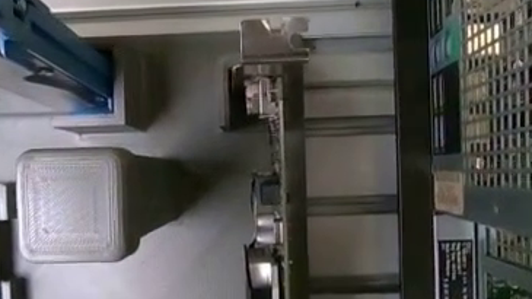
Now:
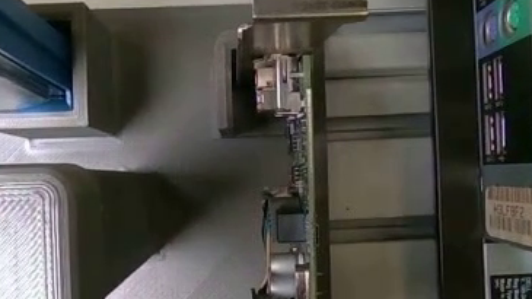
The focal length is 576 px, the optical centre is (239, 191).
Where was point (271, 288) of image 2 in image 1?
[257, 239]
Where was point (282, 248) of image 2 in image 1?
[264, 209]
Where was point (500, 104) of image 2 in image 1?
[442, 109]
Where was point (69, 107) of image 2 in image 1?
[110, 110]
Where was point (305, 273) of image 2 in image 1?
[280, 224]
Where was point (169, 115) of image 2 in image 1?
[189, 115]
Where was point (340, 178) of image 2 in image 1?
[322, 165]
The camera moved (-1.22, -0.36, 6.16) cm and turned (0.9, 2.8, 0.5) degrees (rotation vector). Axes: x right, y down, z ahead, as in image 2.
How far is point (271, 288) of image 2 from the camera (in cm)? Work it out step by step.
Match in image 1: (257, 239)
Lens distortion: small
Without the rotation = (257, 239) rotated by (-0.9, -2.8, -0.5) degrees = (229, 248)
Parallax in x = 229 - 271 = -42 px
Pixels from centre = 229 - 239 = -10 px
Depth = (focal length * move right - pixels from centre * move ahead) / parallax = (576 * (-1.22) - (-10) * 6.16) / (-42) = (-702.72 - (-61.6)) / (-42) = -641.12 / (-42) = 15.3 cm
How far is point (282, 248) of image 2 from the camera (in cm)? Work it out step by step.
Match in image 1: (264, 209)
Lens distortion: small
Without the rotation = (264, 209) rotated by (-0.9, -2.8, -0.5) degrees = (236, 218)
Parallax in x = 236 - 282 = -46 px
Pixels from centre = 236 - 239 = -3 px
Depth = (focal length * move right - pixels from centre * move ahead) / parallax = (576 * (-1.22) - (-3) * 6.16) / (-46) = (-702.72 - (-18.48)) / (-46) = -684.24 / (-46) = 14.9 cm
